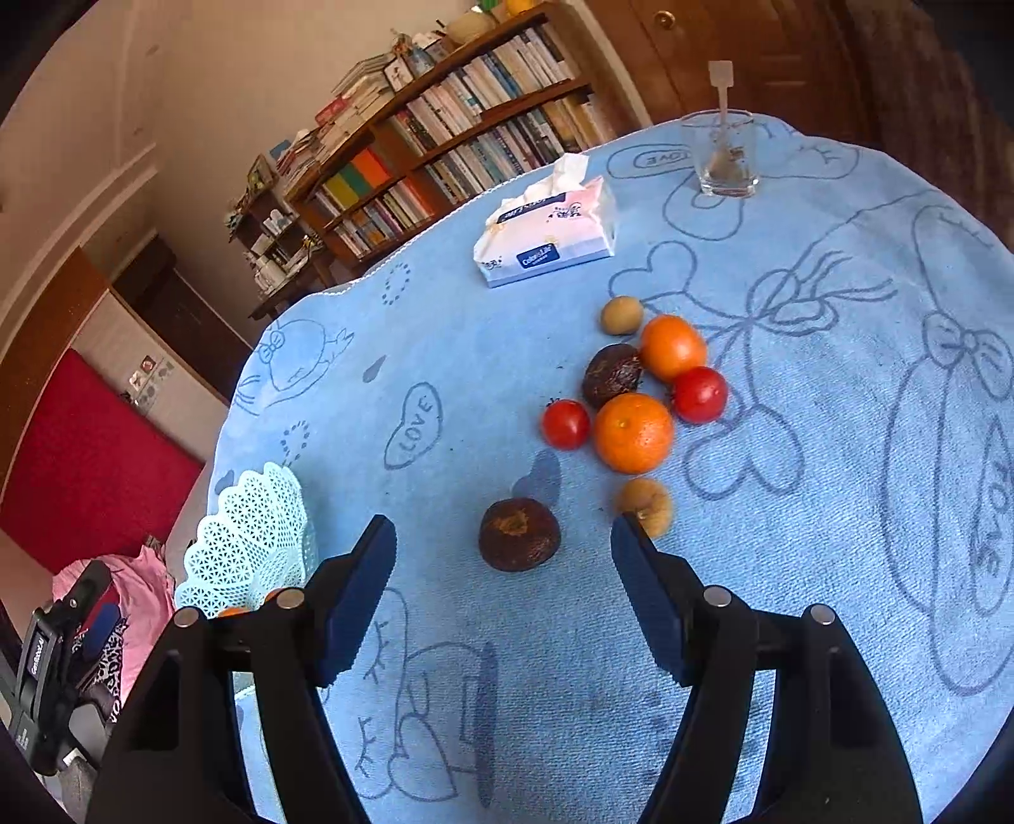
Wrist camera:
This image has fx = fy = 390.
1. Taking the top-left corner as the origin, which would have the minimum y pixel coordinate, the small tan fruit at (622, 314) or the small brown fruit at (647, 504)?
The small tan fruit.
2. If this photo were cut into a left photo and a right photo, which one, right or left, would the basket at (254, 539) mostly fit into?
Left.
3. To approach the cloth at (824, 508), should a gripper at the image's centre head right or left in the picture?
Right.
